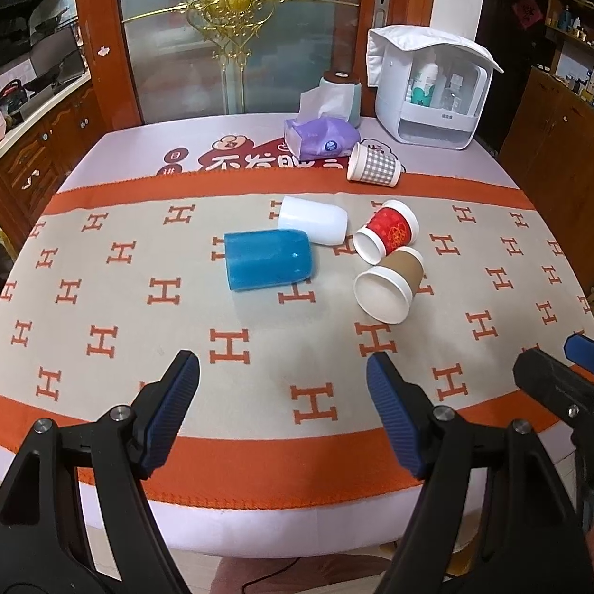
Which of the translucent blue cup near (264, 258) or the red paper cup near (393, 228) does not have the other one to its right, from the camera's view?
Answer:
the red paper cup
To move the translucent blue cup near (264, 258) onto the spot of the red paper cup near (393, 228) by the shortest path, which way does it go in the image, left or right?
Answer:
right
